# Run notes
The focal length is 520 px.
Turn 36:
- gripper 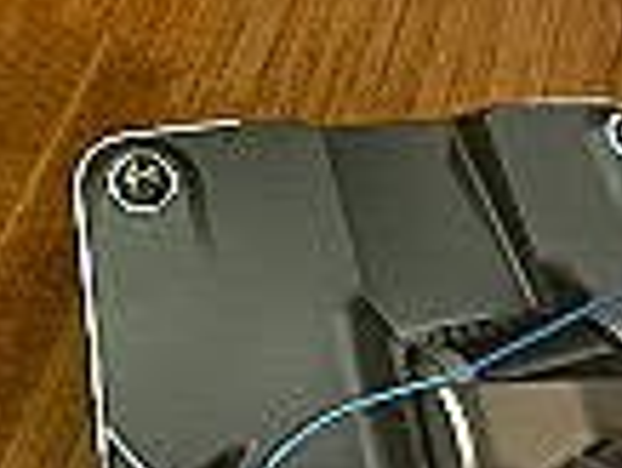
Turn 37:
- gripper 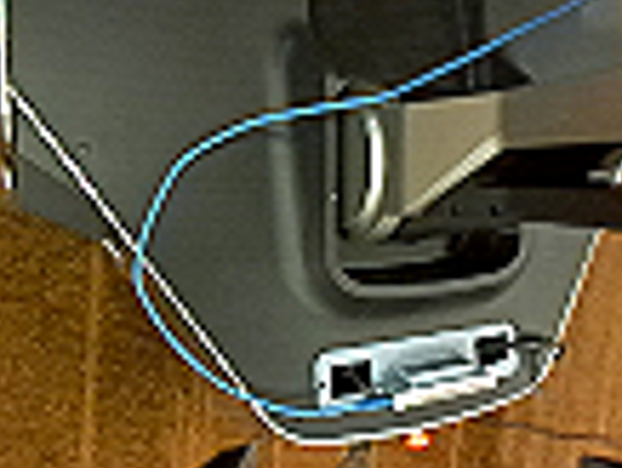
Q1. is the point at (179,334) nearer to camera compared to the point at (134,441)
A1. yes

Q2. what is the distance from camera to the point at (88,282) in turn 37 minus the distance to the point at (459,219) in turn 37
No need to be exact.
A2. ~341 mm

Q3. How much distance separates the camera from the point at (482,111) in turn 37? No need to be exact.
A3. ~291 mm

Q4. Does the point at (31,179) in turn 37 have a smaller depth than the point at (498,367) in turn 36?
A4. no

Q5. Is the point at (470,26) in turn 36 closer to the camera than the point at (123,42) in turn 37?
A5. no

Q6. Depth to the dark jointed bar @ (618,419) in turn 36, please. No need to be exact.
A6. ~240 mm

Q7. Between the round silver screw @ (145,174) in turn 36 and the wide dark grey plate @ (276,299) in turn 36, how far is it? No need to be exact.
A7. ~153 mm

